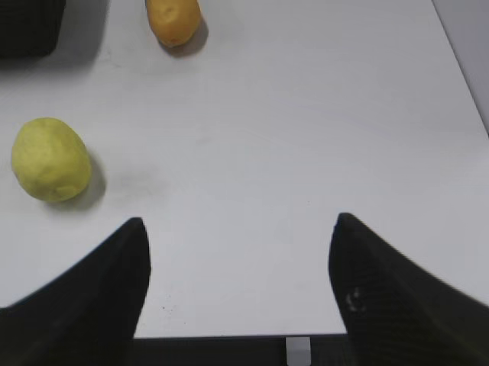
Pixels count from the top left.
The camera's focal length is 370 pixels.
**For the yellow oval fruit seen at 51,167, what's the left/right correction for the gripper?**
Left by 15.7 cm.

**How far past the fingertips, in the pointing direction, is the yellow oval fruit seen at 51,167?**
19.5 cm.

